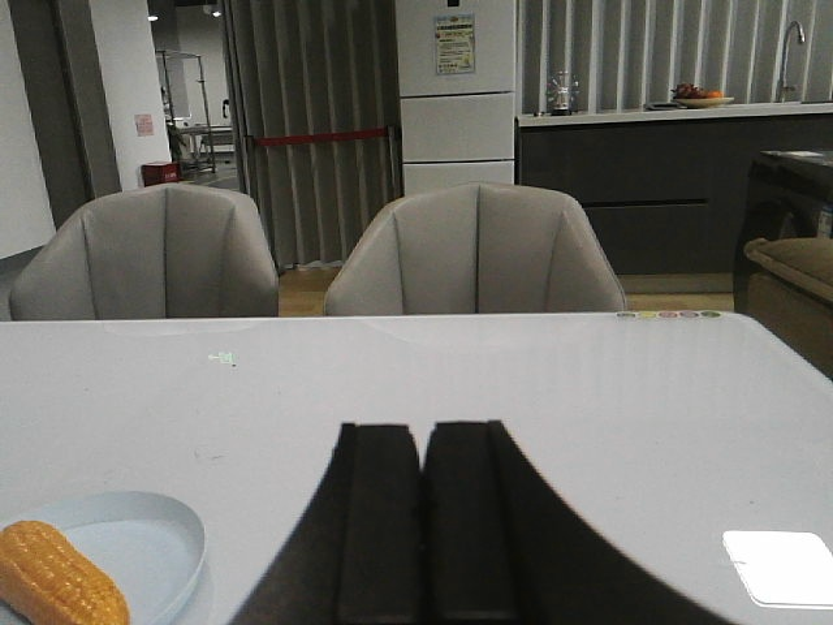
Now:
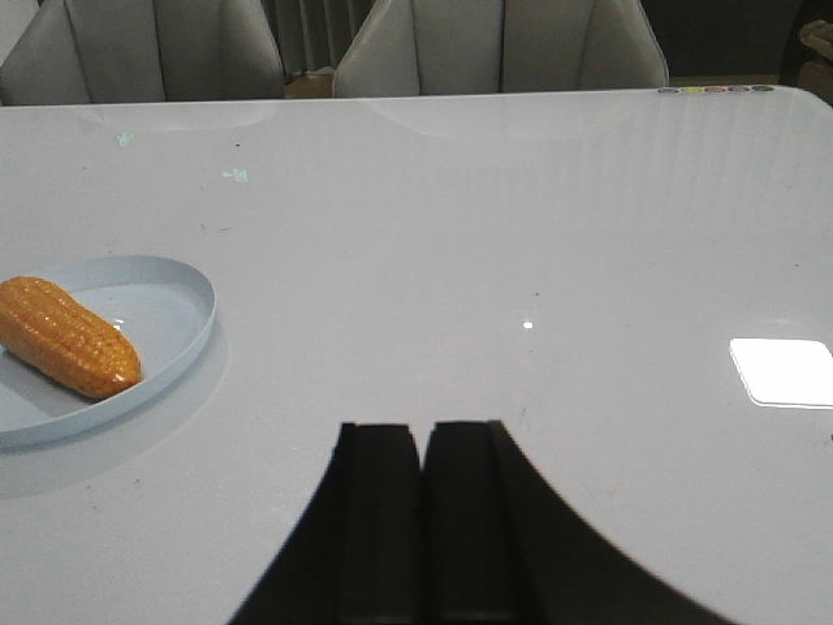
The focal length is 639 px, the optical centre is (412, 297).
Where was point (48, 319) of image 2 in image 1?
[47, 569]
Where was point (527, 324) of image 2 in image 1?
hidden
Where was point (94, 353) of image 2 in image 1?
[88, 607]
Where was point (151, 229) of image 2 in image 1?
[146, 458]
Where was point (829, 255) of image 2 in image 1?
[784, 490]
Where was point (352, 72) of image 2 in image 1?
[342, 291]
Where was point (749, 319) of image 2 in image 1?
[715, 561]
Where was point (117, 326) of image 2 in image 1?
[110, 573]
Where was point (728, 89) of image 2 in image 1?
[679, 314]
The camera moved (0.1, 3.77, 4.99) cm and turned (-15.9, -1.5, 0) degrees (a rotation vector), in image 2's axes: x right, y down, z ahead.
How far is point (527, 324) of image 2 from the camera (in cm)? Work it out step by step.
Match in image 1: hidden, so can't triangulate
Depth ≈ 41.1 cm
